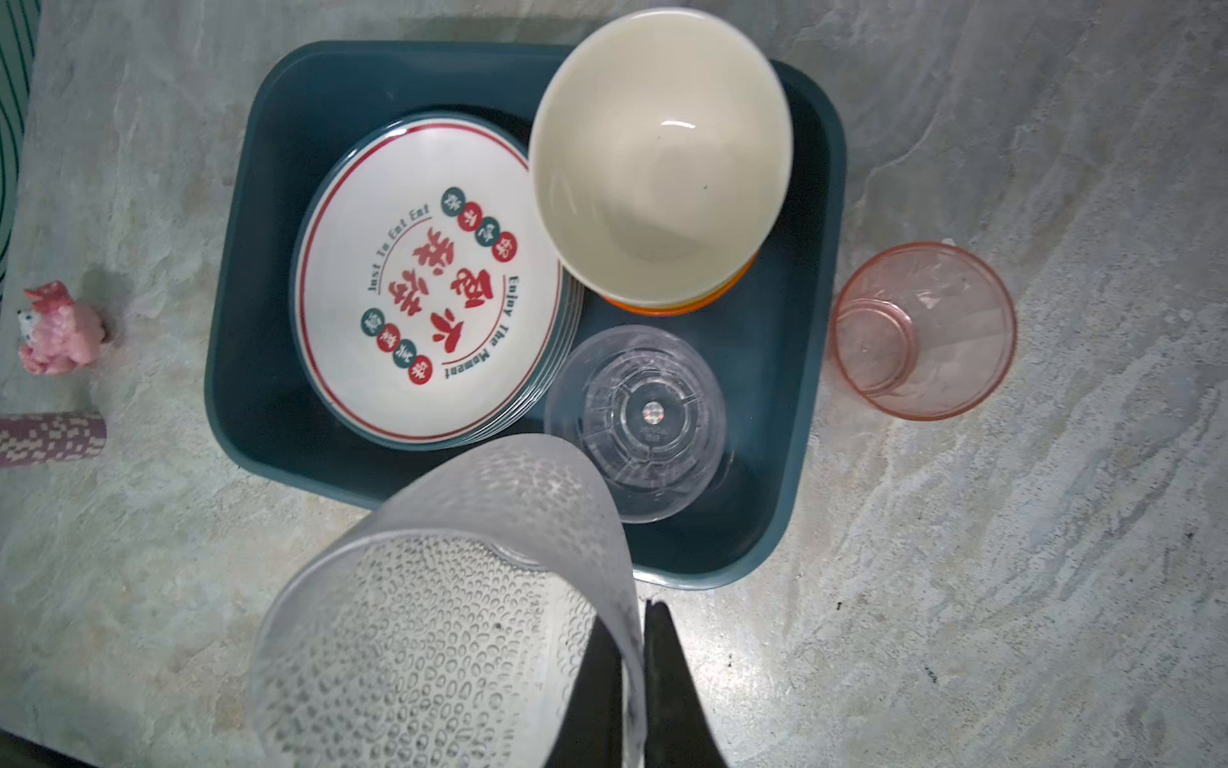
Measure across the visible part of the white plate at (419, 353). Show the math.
Real span ≈ 19.4 cm
Edge pixels: (372, 135), (471, 430)
Span in pixels = √((471 − 372)² + (430 − 135)²) = 311 px
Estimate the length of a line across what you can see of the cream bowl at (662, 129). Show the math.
Real span ≈ 11.2 cm
Edge pixels: (533, 189), (791, 125)
Span in pixels = √((791 − 533)² + (189 − 125)²) = 266 px
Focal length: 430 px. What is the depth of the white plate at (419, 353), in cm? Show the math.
Distance = focal length × real span / span in pixels = 430 × 19.4 / 311 = 26.8 cm
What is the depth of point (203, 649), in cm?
34.8
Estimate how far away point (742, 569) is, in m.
0.203
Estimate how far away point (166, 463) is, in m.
0.362
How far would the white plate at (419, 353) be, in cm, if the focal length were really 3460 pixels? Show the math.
Distance = focal length × real span / span in pixels = 3460 × 19.4 / 311 = 215.8 cm
